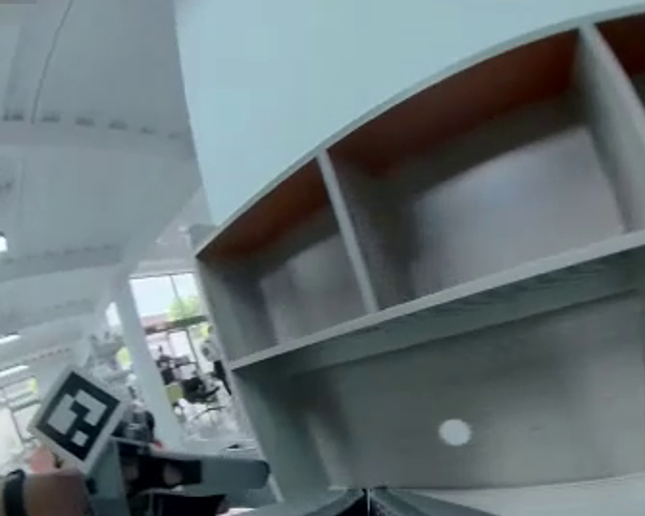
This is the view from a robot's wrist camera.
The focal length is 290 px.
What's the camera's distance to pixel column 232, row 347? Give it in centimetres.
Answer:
49.8 centimetres.
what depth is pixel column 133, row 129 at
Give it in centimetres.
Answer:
208.4 centimetres.
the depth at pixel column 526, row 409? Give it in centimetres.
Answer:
30.7 centimetres.
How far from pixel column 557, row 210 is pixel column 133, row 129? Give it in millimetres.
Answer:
2644 millimetres.
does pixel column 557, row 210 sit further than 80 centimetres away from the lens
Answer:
No.
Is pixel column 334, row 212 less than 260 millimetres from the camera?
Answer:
No.
